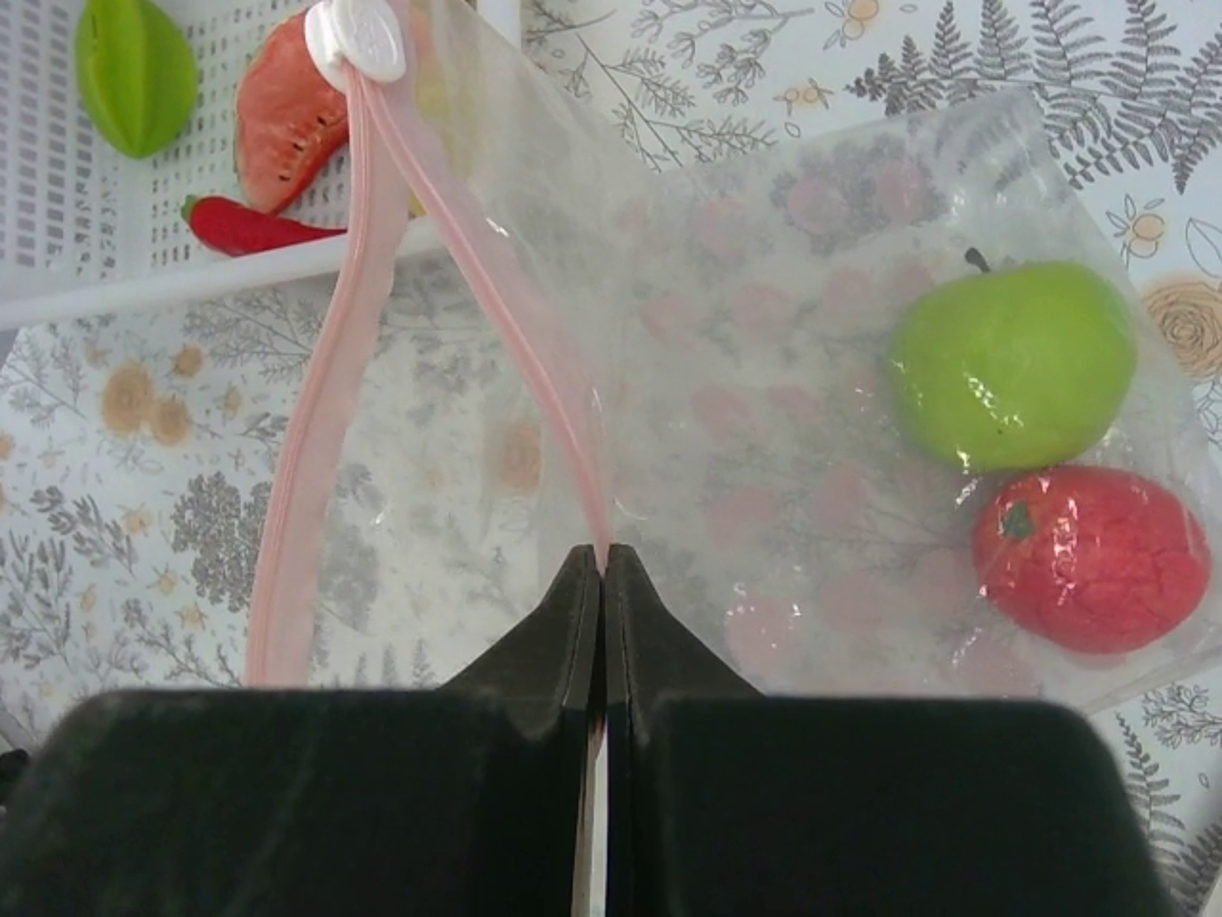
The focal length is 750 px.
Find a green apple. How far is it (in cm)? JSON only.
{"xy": [1011, 365], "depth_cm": 25.9}
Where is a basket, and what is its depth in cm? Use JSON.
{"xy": [115, 211], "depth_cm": 46.3}
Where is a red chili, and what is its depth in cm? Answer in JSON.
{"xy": [260, 230], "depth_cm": 40.1}
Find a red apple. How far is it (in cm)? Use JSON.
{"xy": [1095, 556], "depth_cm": 24.6}
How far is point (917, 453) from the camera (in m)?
0.318
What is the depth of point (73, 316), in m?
0.347
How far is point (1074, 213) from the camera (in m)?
0.303
